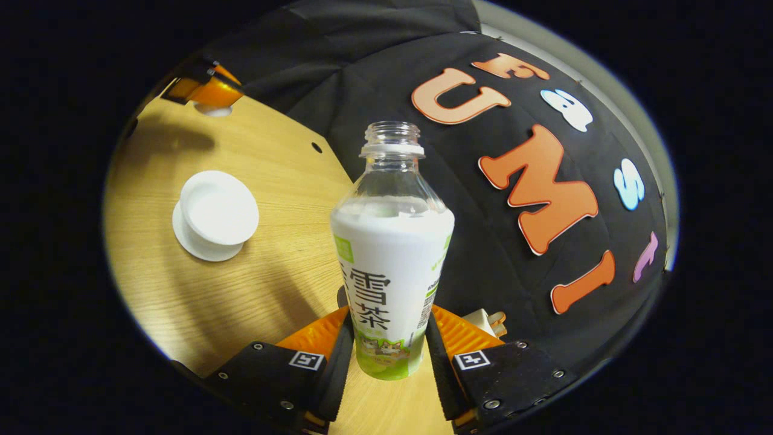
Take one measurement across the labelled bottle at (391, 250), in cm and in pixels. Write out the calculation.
True span: about 4.9 cm
Opposite edges: (333, 236), (442, 262)
Apparent span = sqrt((442 - 333)^2 + (262 - 236)^2) = 112 px
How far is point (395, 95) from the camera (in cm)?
53.5
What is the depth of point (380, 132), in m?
0.08
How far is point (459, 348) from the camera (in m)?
0.08
